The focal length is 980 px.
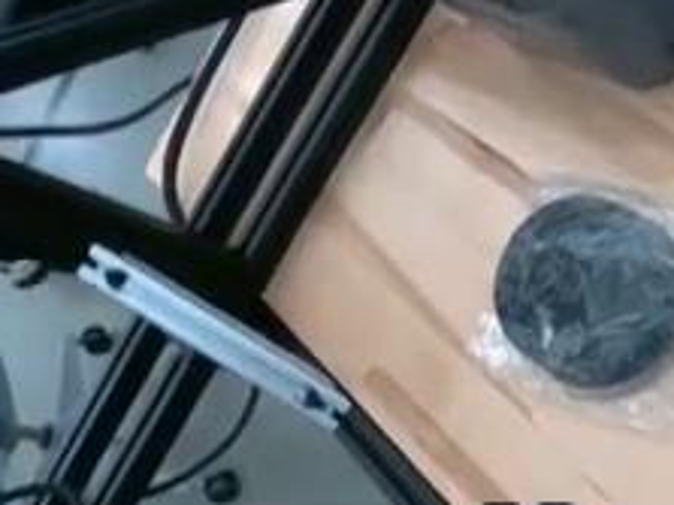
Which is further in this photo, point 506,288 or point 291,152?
point 291,152

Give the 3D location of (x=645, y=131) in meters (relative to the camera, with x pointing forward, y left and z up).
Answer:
(0.427, -0.135, 0.052)

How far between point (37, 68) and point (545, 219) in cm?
24.1

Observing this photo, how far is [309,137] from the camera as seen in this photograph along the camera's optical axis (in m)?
0.581

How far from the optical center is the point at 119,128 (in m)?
0.657

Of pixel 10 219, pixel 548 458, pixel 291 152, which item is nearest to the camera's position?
pixel 548 458

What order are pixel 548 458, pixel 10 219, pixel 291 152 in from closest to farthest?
1. pixel 548 458
2. pixel 10 219
3. pixel 291 152

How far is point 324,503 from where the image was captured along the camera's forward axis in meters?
1.668

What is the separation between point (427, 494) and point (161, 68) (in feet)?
1.244

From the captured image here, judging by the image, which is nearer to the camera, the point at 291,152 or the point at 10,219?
the point at 10,219

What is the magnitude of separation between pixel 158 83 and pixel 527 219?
0.337 meters

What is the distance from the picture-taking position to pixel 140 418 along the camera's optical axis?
62.3 cm

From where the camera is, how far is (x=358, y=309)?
1.731ft

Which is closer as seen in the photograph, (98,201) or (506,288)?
(506,288)

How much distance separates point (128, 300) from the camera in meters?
0.527

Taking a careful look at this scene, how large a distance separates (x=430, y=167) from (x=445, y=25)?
0.083 m

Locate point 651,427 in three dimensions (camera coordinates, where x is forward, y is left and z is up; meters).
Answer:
(0.376, -0.125, -0.069)

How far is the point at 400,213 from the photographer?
0.527 metres

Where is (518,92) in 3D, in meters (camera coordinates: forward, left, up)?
(0.491, -0.090, 0.078)

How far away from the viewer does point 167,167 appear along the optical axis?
696 millimetres

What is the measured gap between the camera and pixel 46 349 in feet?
8.115

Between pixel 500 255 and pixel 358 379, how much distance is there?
107 millimetres

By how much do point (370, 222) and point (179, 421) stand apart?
0.592 feet
